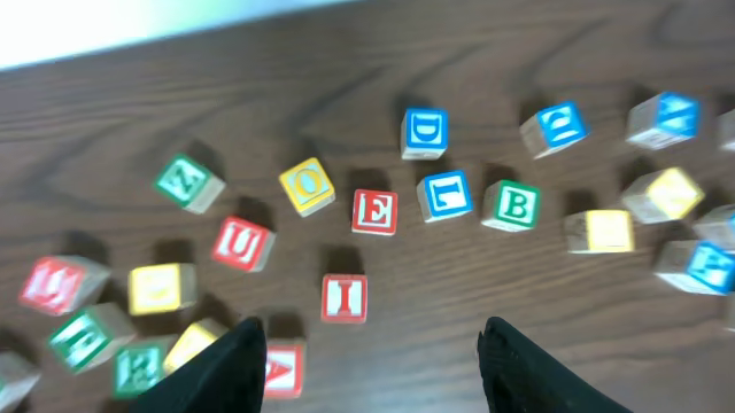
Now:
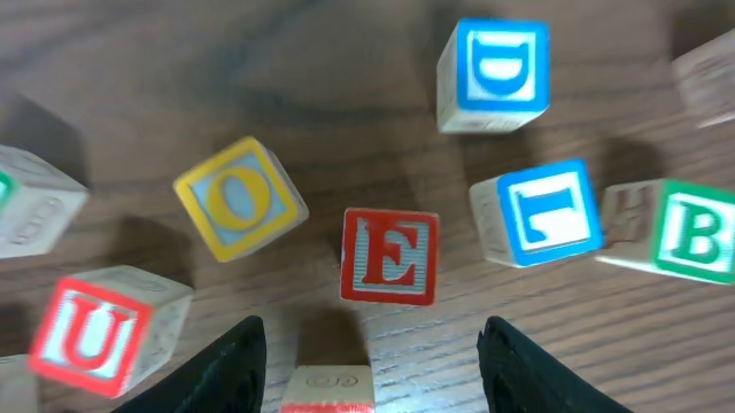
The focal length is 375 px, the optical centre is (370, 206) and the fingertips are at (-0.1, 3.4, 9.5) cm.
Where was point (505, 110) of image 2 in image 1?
[429, 148]
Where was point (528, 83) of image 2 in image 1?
[438, 136]
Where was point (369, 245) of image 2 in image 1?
[365, 205]
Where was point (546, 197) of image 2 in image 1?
[446, 187]
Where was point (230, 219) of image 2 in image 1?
[304, 192]
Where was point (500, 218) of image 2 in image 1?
[425, 196]
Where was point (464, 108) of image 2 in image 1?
[410, 147]
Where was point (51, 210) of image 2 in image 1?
[212, 191]
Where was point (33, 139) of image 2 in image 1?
[198, 158]
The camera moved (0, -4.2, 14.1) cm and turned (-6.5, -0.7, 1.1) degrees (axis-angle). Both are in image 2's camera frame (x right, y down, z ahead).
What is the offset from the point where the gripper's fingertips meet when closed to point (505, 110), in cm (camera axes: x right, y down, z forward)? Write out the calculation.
Same point in image 1: (429, 148)
Lens distortion: small
Without the rotation = (429, 148) rotated by (6.5, 0.7, -1.1) degrees = (434, 102)
Parallax in x = 434 − 505 = -71 px
Pixels from centre = 434 − 370 = 64 px
Depth = (focal length × move right − pixels from centre × move ahead) / parallax = (375 × 0 − 64 × 14.1) / (-71) = (0 − 902.4) / (-71) = -902.4 / (-71) = 12.7 cm
Right of the camera = (x − centre x) × depth / focal length = (505 − 370) × 12.7 / 375 = 4.6 cm
Down from the camera = (y − centre y) × depth / focal length = (110 − 206) × 12.7 / 375 = -3.3 cm
Offset = (right, down, depth) − fingertips = (4.6, -3.3, 12.7) − (-0.1, 3.4, 9.5) = (4.7, -6.7, 3.2) cm
Would closing now pinch that exact spot? no
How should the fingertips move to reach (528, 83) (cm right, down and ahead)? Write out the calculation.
Same point in image 1: (438, 136)
Lens distortion: small
Without the rotation = (438, 136) rotated by (6.5, 0.7, -1.1) degrees = (443, 89)
Parallax in x = 443 − 528 = -85 px
Pixels from centre = 443 − 370 = 73 px
Depth = (focal length × move right − pixels from centre × move ahead) / parallax = (375 × 0 − 73 × 14.1) / (-85) = (0 − 1029.3) / (-85) = -1029.3 / (-85) = 12.1 cm
Right of the camera = (x − centre x) × depth / focal length = (528 − 370) × 12.1 / 375 = 5.1 cm
Down from the camera = (y − centre y) × depth / focal length = (83 − 206) × 12.1 / 375 = -4.0 cm
Offset = (right, down, depth) − fingertips = (5.1, -4.0, 12.1) − (-0.1, 3.4, 9.5) = (5.2, -7.4, 2.6) cm
Would closing now pinch that exact spot? no
